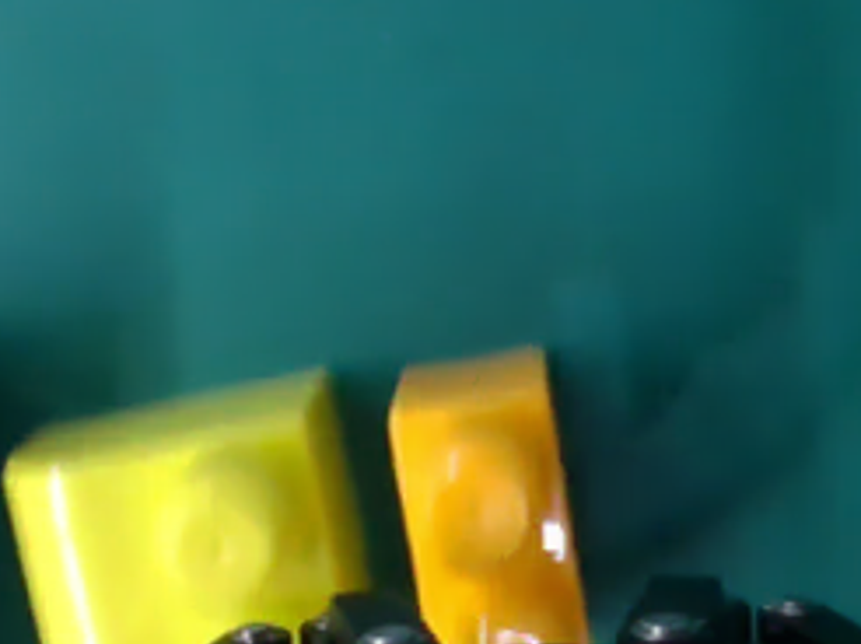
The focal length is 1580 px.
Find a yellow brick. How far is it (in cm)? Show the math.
Position in the image: (474, 414)
Edge pixels: (407, 522), (566, 495)
Span in the image = √((566 - 407)² + (522 - 495)²) = 161 px
Actual span ≈ 3.1 cm
Distance from the camera = focal length · actual span / span in the image = 1580 · 3.1 / 161 = 30.4 cm
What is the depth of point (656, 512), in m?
0.349
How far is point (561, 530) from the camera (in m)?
0.304
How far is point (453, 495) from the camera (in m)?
0.290
